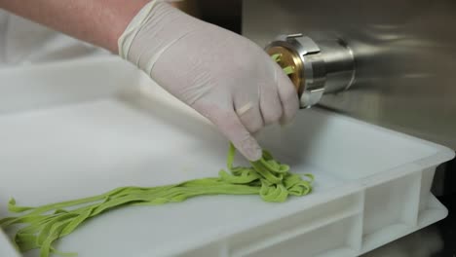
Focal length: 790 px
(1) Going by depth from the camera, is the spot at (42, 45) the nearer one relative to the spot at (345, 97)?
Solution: Nope.
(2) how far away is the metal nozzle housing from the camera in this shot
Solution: 90.1 cm.
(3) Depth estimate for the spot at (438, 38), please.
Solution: 83.9 cm.
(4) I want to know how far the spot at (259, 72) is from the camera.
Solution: 81.6 cm.
